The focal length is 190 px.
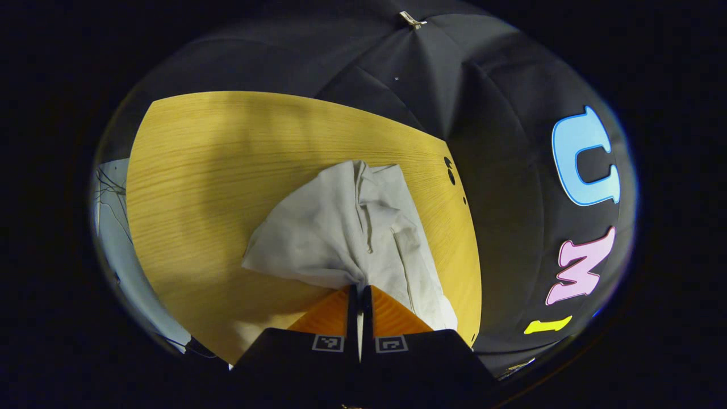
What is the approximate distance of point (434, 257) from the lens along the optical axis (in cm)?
28.2

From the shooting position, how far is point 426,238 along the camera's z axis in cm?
27.5

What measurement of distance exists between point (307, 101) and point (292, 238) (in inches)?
6.36

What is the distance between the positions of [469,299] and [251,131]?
2.170 ft

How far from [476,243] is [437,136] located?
503 millimetres

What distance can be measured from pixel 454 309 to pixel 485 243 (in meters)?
0.372

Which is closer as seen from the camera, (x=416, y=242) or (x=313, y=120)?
(x=313, y=120)

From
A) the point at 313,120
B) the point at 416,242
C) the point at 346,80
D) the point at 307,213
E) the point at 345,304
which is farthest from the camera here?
the point at 346,80

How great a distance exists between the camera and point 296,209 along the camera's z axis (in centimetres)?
12.8

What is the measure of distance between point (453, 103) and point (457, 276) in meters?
0.620

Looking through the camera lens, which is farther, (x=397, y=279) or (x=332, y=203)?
(x=397, y=279)

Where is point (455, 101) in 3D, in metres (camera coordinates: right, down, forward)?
(0.322, -0.422, 0.473)

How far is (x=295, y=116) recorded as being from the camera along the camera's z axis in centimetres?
14.6

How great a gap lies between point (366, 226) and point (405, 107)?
583mm

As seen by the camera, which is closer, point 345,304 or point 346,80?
point 345,304

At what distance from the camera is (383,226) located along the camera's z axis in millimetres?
184

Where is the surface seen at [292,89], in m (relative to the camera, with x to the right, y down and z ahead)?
(-0.201, -0.377, 0.380)

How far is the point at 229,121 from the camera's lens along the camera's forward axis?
9.8 cm

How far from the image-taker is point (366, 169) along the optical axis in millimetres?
190

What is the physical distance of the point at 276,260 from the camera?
10.9 cm

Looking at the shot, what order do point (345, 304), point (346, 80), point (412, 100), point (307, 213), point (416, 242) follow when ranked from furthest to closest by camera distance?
1. point (412, 100)
2. point (346, 80)
3. point (416, 242)
4. point (307, 213)
5. point (345, 304)

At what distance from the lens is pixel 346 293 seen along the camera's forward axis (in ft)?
0.385

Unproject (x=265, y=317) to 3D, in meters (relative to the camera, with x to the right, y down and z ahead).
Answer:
(-0.070, 0.089, 0.092)
